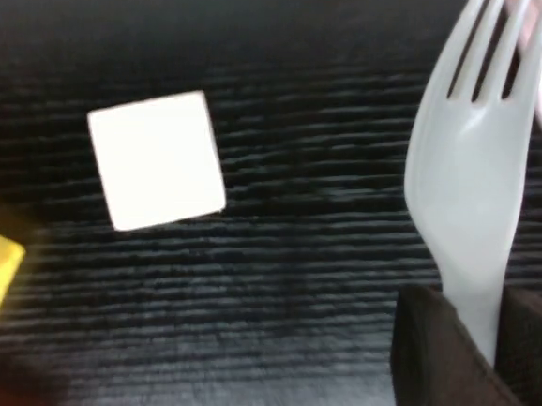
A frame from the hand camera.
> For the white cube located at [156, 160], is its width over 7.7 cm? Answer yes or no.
no
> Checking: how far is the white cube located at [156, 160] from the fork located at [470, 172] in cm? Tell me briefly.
Around 9.4 cm.
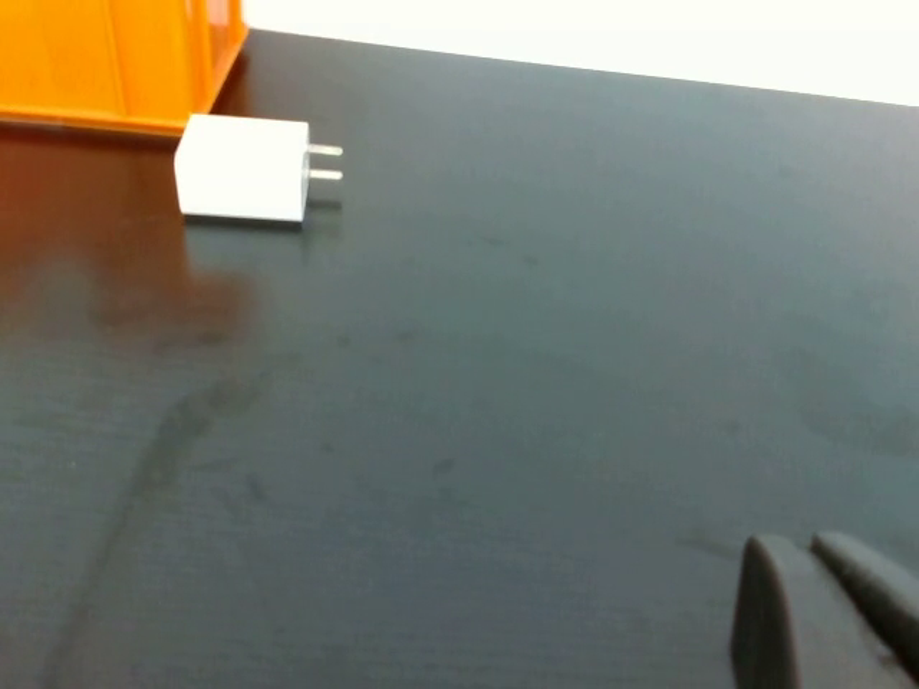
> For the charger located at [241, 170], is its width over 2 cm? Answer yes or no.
yes
